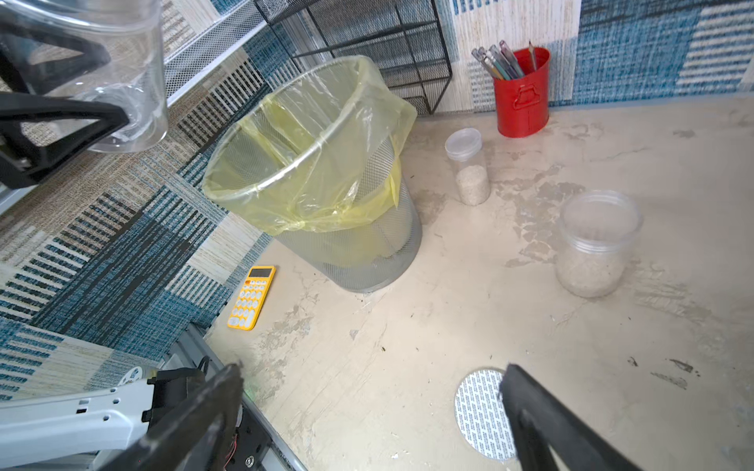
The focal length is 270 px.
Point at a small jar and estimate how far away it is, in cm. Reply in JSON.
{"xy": [464, 141], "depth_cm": 41.7}
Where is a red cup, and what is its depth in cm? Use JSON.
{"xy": [522, 94], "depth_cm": 46.2}
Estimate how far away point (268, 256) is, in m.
0.689
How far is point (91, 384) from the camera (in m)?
0.561
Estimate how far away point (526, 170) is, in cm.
47.9
